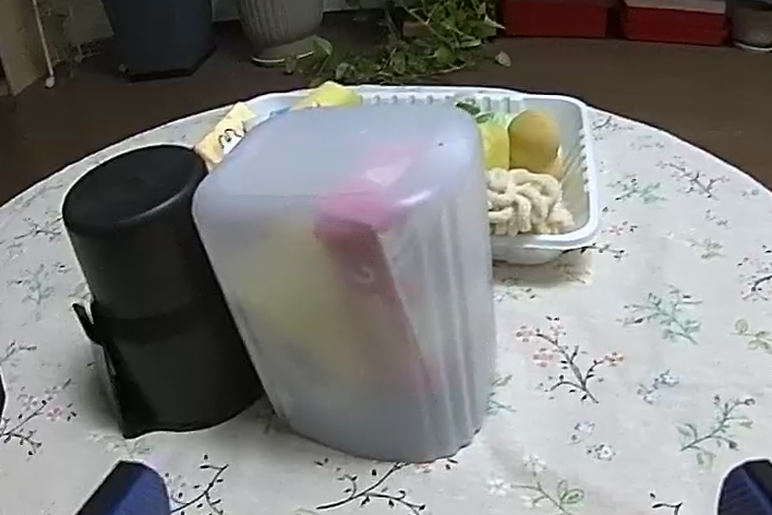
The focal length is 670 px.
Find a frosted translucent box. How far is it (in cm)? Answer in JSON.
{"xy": [339, 225], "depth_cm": 21.9}
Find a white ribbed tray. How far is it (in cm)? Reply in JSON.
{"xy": [581, 191], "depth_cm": 40.1}
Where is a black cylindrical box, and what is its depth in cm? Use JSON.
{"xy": [164, 328], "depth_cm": 27.0}
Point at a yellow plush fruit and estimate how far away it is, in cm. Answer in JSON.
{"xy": [533, 136], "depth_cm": 41.4}
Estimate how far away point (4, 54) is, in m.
2.007
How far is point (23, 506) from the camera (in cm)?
25.9
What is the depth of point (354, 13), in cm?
206.1
